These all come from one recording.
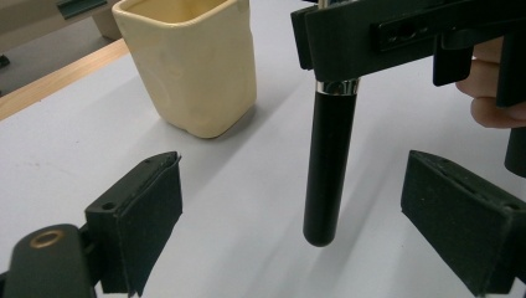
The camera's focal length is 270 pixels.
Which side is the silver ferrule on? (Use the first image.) right
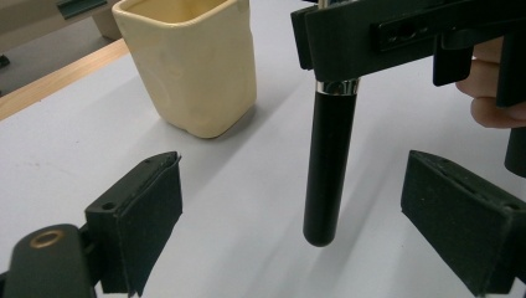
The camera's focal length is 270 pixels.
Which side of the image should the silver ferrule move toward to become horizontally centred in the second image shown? left
